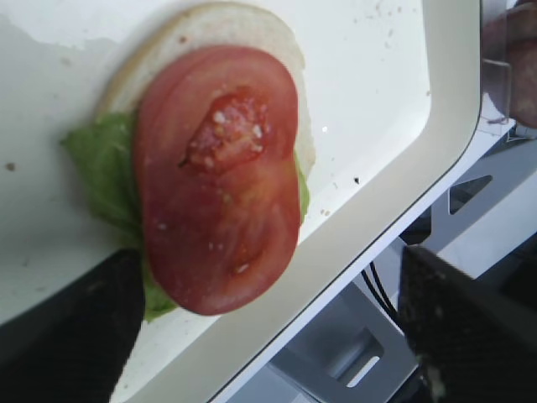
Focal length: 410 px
Lateral shift needed to align the end effector with the lettuce at (97, 147)?
(a) 5 centimeters left
(b) 5 centimeters right
-> a
Lateral shift needed to align the end effector with the tomato slice? No need to be exact.
-> 2 centimeters left
Up or down, in the image from the gripper's camera, to point the fingers at the lettuce at (97, 147)?
(a) up
(b) down
-> a
In the wrist-mounted camera's picture, how far above or below the tool's aim does the tomato slice appear?
(a) 3 centimeters down
(b) 3 centimeters up
-> b
